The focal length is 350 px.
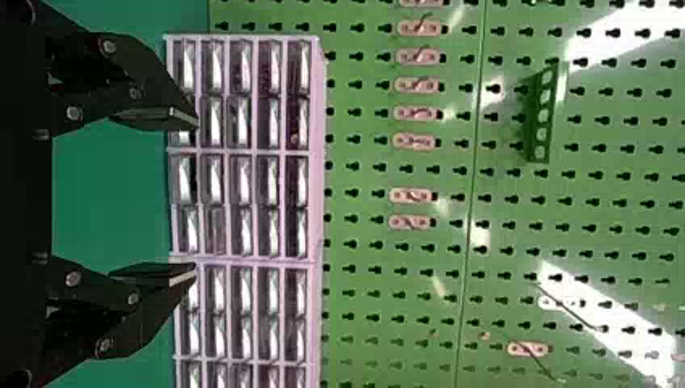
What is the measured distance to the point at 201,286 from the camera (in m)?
0.579

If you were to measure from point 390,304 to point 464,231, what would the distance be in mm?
222

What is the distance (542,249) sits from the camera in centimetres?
72.2

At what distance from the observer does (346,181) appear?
2.382 feet

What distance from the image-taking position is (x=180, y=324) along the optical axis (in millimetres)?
585

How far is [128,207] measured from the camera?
18.53 inches

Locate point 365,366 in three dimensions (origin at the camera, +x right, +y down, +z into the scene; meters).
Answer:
(0.048, 0.376, 0.774)

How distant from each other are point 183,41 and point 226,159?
7.51 inches

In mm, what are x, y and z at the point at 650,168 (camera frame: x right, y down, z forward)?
(613, -57, 690)

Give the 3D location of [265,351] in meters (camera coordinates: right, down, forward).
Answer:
(-0.135, 0.265, 0.597)

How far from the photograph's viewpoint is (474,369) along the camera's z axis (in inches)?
30.30

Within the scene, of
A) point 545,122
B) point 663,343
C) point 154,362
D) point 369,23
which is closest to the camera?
point 154,362

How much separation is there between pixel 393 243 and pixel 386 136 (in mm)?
223

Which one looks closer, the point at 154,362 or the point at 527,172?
the point at 154,362

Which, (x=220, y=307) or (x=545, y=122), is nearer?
(x=220, y=307)

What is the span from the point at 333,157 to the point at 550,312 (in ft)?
1.863

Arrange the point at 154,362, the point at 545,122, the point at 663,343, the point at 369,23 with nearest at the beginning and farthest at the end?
the point at 154,362, the point at 545,122, the point at 369,23, the point at 663,343

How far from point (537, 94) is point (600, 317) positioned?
492 mm

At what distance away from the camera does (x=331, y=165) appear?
744 millimetres

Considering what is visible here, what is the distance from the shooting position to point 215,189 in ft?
1.824

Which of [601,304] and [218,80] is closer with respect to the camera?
[218,80]

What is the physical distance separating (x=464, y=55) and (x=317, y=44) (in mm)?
311

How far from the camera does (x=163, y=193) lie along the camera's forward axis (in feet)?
1.821
